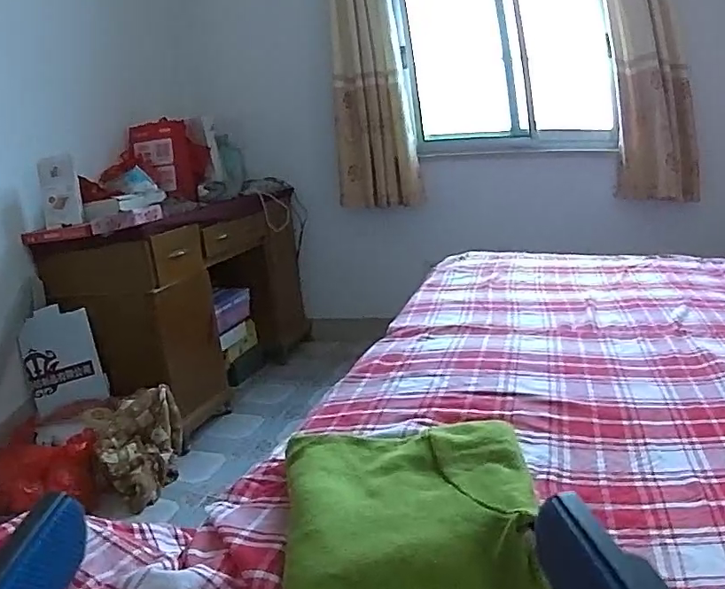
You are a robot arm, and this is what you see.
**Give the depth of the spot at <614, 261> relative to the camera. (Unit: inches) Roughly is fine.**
Maybe 55 in.

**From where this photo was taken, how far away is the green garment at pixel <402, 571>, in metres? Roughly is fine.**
0.34 m, roughly.

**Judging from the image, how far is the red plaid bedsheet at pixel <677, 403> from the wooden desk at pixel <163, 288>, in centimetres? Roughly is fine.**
roughly 146 cm

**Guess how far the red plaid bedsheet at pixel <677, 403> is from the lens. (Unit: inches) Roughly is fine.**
The red plaid bedsheet at pixel <677, 403> sits about 24 in away.

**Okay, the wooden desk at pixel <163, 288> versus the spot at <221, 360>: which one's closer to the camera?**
The wooden desk at pixel <163, 288> sits closer.

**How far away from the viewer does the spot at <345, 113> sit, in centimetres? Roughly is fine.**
Roughly 229 cm.

